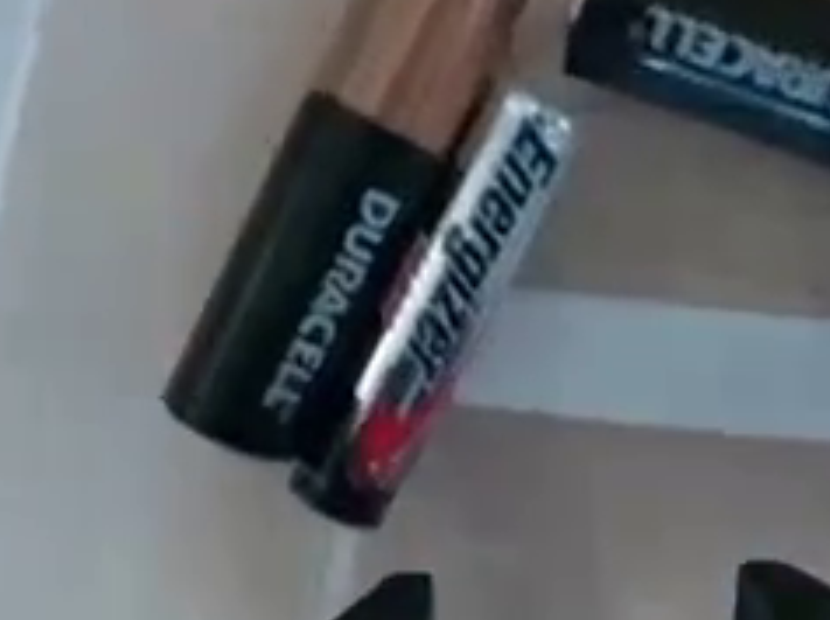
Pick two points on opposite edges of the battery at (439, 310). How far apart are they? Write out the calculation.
Actual size ≈ 4.3 cm
Endpoints: (329, 516), (548, 109)
Size in pixels = sqrt((548 - 329)^2 + (516 - 109)^2) = 462 px
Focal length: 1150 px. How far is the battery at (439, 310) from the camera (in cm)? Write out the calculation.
Depth = focal length * actual size / size in pixels = 1150 * 4.3 / 462 = 10.7 cm
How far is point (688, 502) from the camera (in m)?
0.121
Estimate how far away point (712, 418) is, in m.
0.119
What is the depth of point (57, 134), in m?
0.115
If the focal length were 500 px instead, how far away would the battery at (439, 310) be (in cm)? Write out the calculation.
Depth = focal length * actual size / size in pixels = 500 * 4.3 / 462 = 4.7 cm
